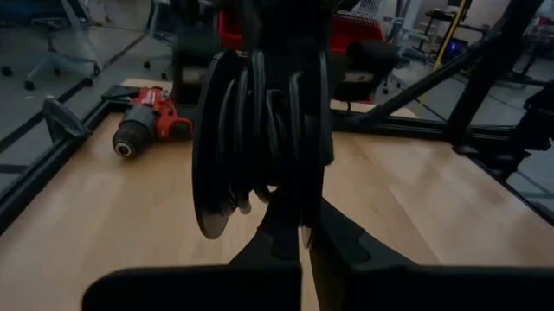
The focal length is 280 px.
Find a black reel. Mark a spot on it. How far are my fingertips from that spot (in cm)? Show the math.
Where the fingertips would meet: at (304, 206), depth ≈ 11.0 cm
Black reel: at (264, 145), depth ≈ 9.6 cm
Forward = object depth − fingertip depth = 9.6 − 11.0 = -1.4 cm
Right of the fingertips ≈ -1.5 cm
Down from the fingertips ≈ -2.3 cm
Straight-line distance = √(forward² + right² + down²) = √((-1.4)² + (-1.5)² + (-2.3)²) = 3.1 cm
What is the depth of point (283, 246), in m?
0.07
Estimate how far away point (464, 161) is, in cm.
56.8
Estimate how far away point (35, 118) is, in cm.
181.2
